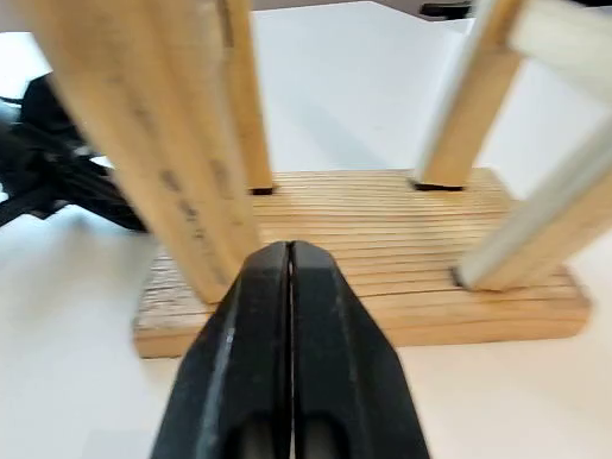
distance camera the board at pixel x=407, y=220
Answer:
238 millimetres
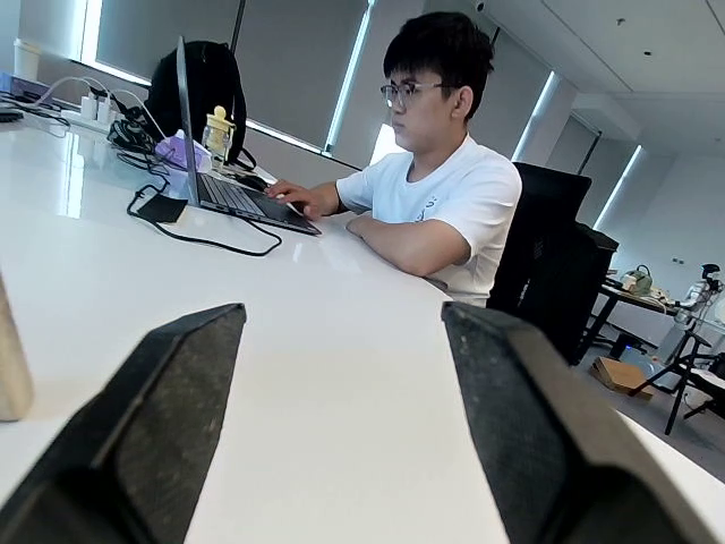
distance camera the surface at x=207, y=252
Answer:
398 millimetres
